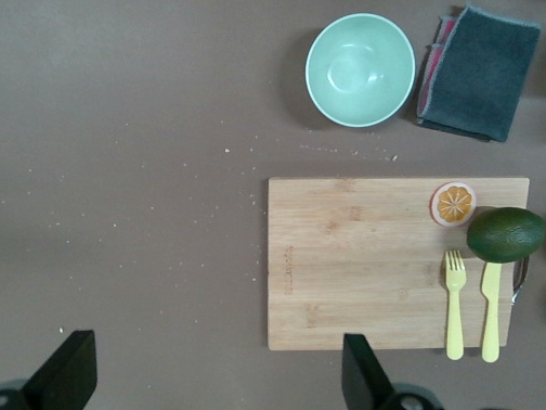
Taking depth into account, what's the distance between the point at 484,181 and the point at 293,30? 30 centimeters.
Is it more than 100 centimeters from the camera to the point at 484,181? Nope.
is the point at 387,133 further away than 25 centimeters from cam Yep.
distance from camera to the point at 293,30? 49 centimeters.
